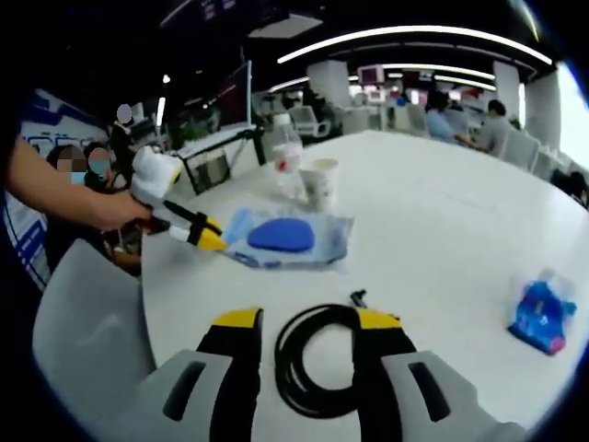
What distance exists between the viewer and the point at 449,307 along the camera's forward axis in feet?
0.513

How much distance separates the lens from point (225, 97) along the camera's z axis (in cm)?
66.0

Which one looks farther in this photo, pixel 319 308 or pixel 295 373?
pixel 319 308

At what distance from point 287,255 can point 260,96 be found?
20.955 feet

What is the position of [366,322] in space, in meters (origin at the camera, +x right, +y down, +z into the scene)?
(0.032, 0.049, 0.084)

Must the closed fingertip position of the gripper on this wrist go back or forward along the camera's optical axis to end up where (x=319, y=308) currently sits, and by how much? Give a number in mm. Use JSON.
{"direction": "forward", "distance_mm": 56}

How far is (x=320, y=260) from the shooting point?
0.820 feet

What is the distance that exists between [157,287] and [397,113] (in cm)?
549.7

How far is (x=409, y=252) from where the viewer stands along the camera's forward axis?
0.777 ft

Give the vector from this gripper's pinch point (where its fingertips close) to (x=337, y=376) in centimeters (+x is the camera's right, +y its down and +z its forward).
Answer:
(1.9, 7.9, 0.5)

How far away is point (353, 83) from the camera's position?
4.450m

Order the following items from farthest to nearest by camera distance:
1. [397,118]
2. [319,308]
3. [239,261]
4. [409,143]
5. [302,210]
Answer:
[397,118] → [409,143] → [302,210] → [239,261] → [319,308]

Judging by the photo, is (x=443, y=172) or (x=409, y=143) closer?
(x=443, y=172)

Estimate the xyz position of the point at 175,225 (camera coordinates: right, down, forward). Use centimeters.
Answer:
(-19.0, 0.2, 24.6)

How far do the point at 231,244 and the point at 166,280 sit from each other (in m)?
0.137

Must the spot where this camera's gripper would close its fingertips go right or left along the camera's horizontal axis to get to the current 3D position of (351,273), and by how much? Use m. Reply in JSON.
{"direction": "right", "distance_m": 0.048}

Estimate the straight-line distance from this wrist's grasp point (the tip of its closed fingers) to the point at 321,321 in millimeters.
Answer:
62

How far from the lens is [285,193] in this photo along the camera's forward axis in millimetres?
423

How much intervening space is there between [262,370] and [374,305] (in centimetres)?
13.3

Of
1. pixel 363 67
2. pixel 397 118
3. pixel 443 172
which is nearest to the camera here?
pixel 443 172

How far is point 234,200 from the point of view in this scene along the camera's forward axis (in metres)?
0.467

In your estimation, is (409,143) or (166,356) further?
(409,143)

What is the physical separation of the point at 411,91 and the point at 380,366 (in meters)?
3.593

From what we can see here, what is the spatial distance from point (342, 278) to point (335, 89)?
5943 mm

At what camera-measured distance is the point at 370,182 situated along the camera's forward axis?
42.5 centimetres

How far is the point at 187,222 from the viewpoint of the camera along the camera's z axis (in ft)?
0.880

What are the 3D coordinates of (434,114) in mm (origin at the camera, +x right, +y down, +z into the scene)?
(1325, -1101, 1398)
